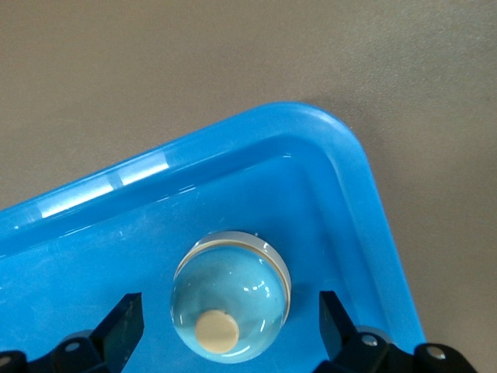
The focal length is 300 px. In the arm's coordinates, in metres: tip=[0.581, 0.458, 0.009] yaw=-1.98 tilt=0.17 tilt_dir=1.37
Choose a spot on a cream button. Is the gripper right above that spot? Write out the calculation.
Cream button: at (216, 329)
Spot straight below the gripper: (230, 297)
Gap right in the image: about 0.002 m
Gap up in the image: about 0.003 m
Image right, in the arm's axes = (cos(yaw), sin(yaw)) = (cos(-1.98), sin(-1.98)) = (-0.398, -0.917)
Image up, in the arm's axes = (-sin(yaw), cos(yaw)) = (0.917, -0.398)
Move = gap right * image right + gap up * image up = 0.002 * (-0.398, -0.917) + 0.003 * (0.917, -0.398) = (0.002, -0.003) m
Target = tip + move = (0.581, 0.458) + (0.002, -0.003) = (0.583, 0.455) m
Distance to move = sqrt(0.002^2 + (-0.003)^2) = 0.004 m
Lined up (within 0.02 m)? 0.004 < 0.02, so yes
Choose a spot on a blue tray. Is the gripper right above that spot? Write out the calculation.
Blue tray: at (278, 172)
Spot straight below the gripper: (230, 297)
Gap right in the image: about 0.025 m
Gap up in the image: about 0.068 m
Image right, in the arm's axes = (cos(yaw), sin(yaw)) = (cos(-1.98), sin(-1.98)) = (-0.398, -0.917)
Image up, in the arm's axes = (-sin(yaw), cos(yaw)) = (0.917, -0.398)
Move = gap right * image right + gap up * image up = 0.025 * (-0.398, -0.917) + 0.068 * (0.917, -0.398) = (0.052, -0.050) m
Target = tip + move = (0.581, 0.458) + (0.052, -0.050) = (0.633, 0.408) m
Distance to move = sqrt(0.052^2 + (-0.050)^2) = 0.072 m
Lined up (within 0.02 m)? 0.072 >= 0.02, so no
